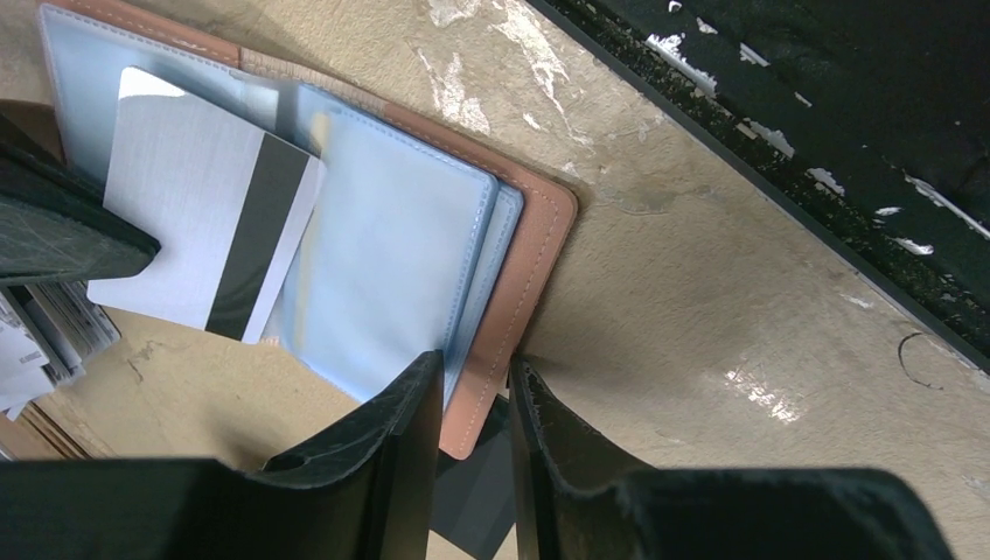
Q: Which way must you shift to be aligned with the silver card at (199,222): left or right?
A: left
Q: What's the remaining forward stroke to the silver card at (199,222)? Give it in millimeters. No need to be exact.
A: 32mm
